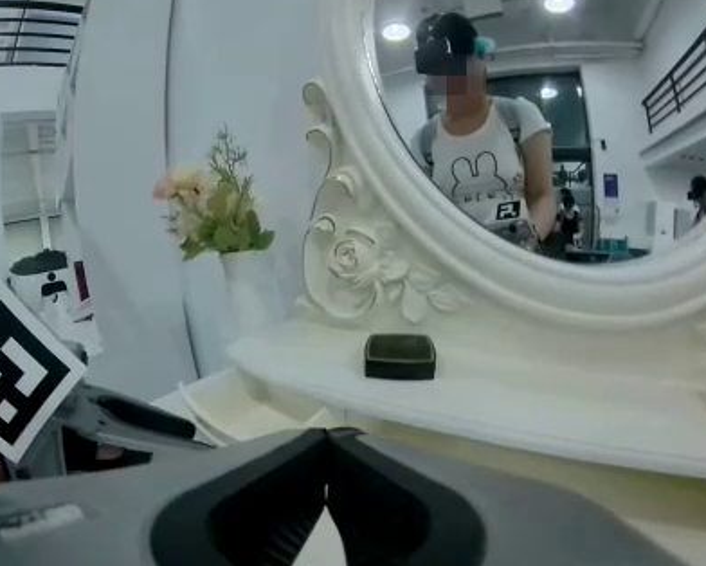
Pick the nearer of pixel x=427, y=478 and pixel x=249, y=408. Answer: pixel x=427, y=478
From pixel x=157, y=278, how far is pixel x=393, y=287 in inches? Answer: roughly 25.1 in
How far do you reckon pixel x=244, y=69 is from pixel x=159, y=159 in inches? Answer: roughly 14.6 in
